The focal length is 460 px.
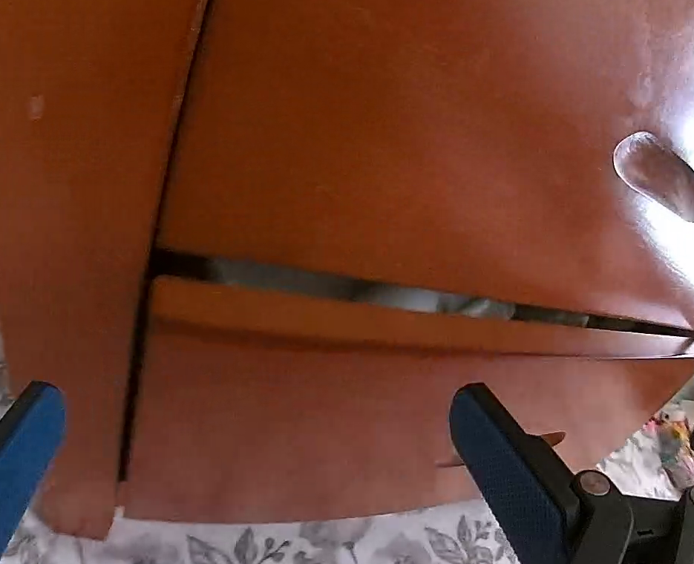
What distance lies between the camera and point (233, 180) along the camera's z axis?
107 mm

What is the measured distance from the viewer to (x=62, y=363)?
0.416 ft

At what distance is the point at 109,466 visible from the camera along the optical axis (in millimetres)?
175

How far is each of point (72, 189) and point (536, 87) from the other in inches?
4.95

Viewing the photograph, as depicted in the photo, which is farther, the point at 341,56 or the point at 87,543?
the point at 87,543

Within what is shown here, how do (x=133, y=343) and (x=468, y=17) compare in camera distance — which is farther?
(x=133, y=343)

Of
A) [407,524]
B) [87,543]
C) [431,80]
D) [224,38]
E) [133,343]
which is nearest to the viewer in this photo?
[224,38]

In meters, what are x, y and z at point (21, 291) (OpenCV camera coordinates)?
(-0.091, 0.004, 0.105)

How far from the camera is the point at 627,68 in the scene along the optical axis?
11.6cm

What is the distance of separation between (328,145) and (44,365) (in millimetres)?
115

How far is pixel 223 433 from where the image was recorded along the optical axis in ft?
0.549

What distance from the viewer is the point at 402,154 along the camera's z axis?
0.382 ft

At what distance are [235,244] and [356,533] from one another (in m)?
0.319

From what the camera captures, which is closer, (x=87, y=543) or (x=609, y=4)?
(x=609, y=4)

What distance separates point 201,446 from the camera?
17.1 cm

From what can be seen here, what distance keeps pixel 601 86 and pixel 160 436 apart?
0.200m

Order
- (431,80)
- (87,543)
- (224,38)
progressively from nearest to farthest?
1. (224,38)
2. (431,80)
3. (87,543)

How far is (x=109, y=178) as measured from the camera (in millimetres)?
93

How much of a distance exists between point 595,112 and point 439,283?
79 mm

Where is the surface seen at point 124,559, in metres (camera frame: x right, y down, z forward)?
(-0.143, 0.199, 0.247)

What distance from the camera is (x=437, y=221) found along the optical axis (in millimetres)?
136

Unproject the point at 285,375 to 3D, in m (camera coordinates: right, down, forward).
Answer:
(-0.020, 0.031, 0.150)

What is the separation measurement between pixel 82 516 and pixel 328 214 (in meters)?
0.238
